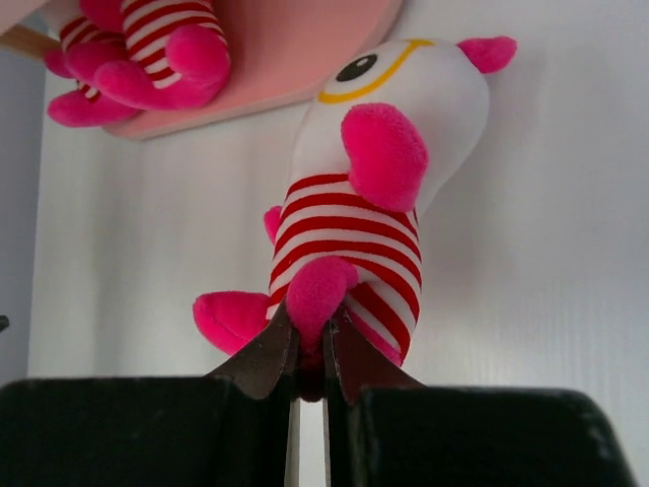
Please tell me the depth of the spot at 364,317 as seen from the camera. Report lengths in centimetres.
13.1 centimetres

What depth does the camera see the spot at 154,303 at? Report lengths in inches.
16.5 inches

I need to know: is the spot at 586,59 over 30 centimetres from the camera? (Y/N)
N

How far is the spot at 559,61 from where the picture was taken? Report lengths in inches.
8.8 inches

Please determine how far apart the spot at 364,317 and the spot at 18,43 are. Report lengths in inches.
18.2 inches

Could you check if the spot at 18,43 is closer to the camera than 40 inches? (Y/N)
Y

